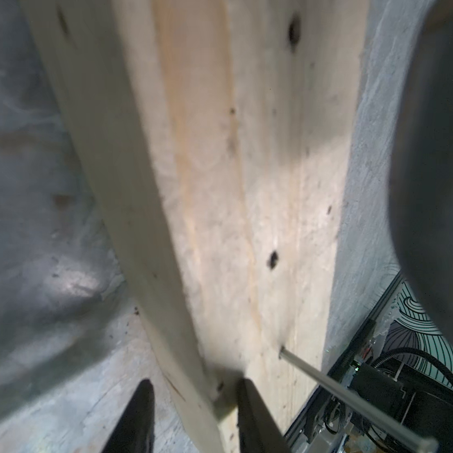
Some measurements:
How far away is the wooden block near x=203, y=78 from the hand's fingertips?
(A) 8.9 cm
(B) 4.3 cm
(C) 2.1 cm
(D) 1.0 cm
A
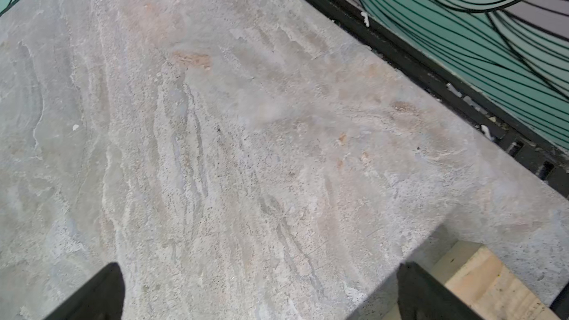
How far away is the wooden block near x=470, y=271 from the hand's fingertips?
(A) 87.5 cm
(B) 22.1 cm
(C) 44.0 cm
B
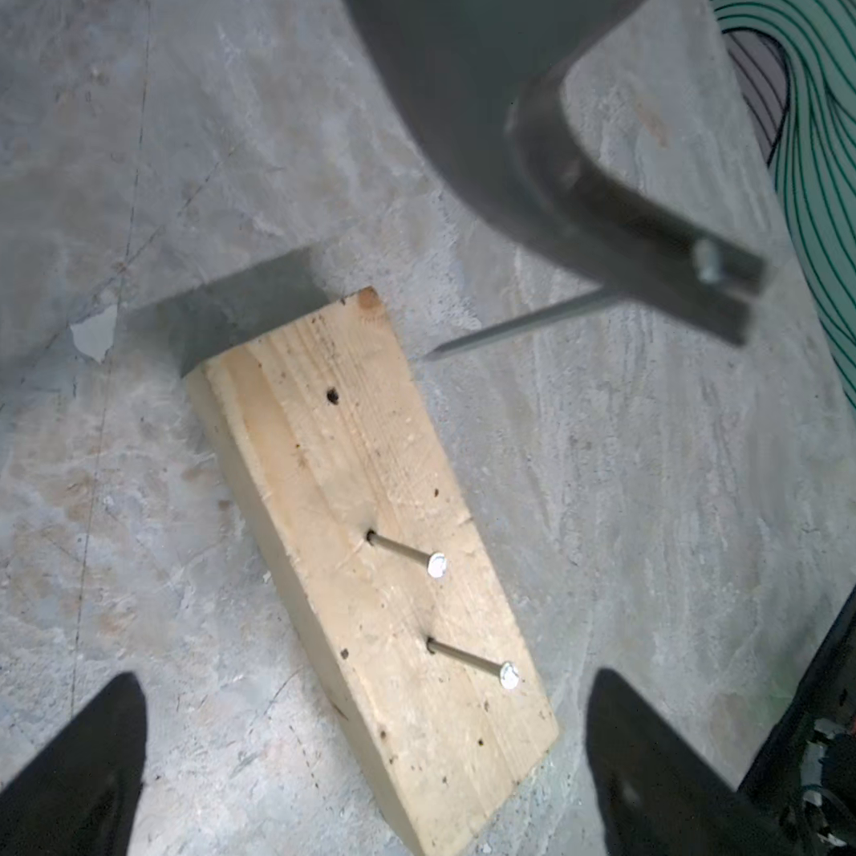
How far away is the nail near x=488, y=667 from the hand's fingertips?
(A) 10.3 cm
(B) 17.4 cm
A
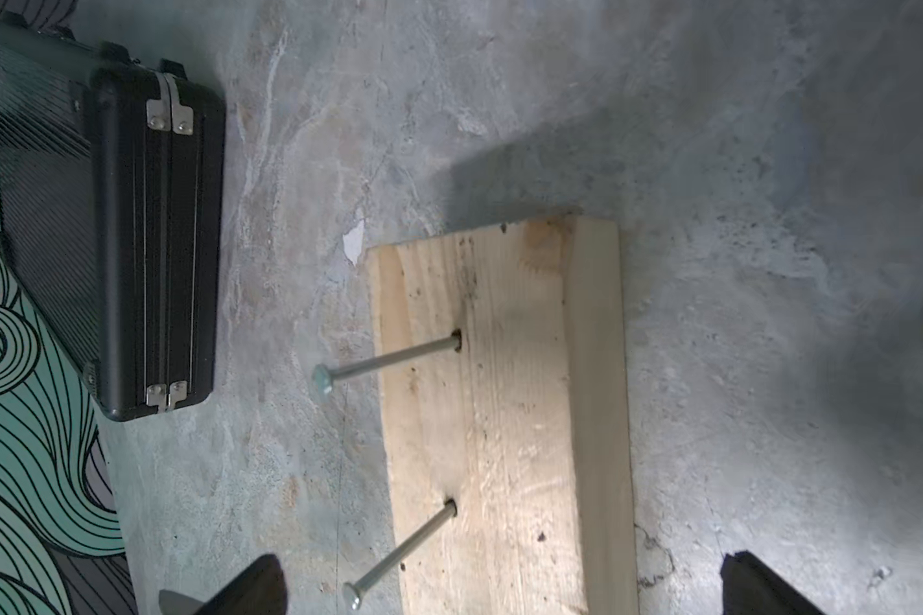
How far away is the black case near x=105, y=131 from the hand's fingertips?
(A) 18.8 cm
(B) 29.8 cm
B
